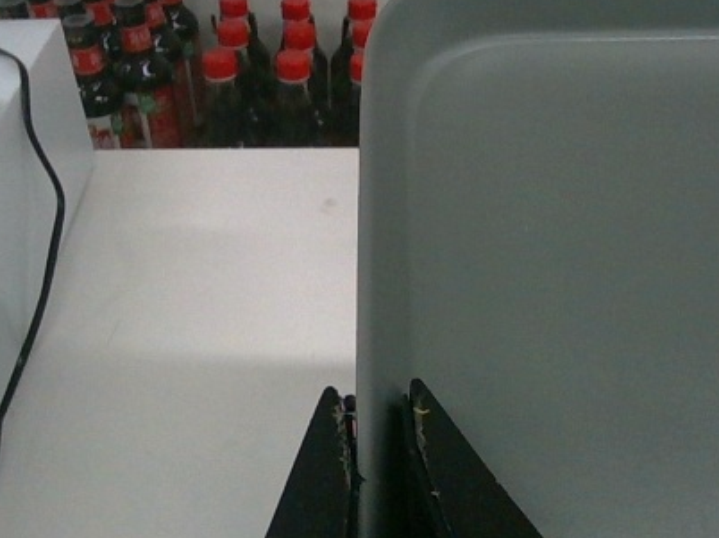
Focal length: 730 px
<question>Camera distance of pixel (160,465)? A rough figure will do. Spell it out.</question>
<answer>Twelve inches.</answer>
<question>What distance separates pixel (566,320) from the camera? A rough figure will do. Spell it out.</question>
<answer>Five inches.</answer>
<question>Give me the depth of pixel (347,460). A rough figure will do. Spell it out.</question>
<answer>Three inches.</answer>
